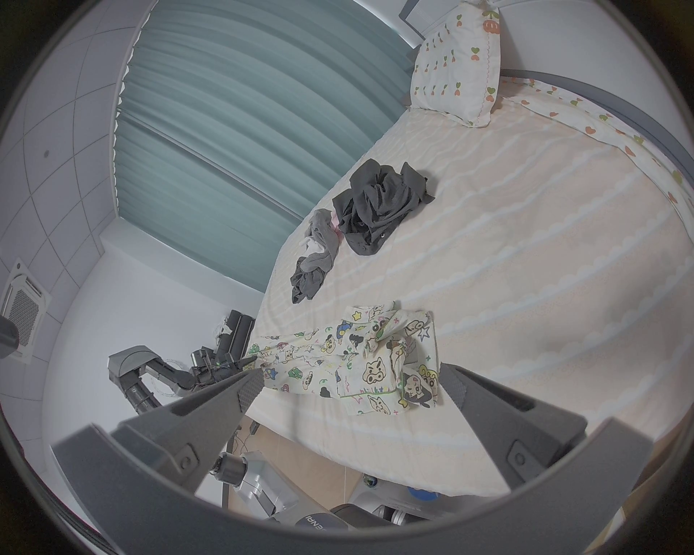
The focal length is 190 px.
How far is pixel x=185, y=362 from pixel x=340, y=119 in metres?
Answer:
Best guess: 3.20 m.
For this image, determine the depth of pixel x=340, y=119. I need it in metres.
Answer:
Estimated at 1.10 m.
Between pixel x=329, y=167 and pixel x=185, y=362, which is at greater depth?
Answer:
That would be pixel x=185, y=362.
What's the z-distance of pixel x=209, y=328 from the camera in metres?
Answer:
About 2.25 m.
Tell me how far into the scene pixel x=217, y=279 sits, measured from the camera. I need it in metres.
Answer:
Roughly 2.50 m from the viewpoint.
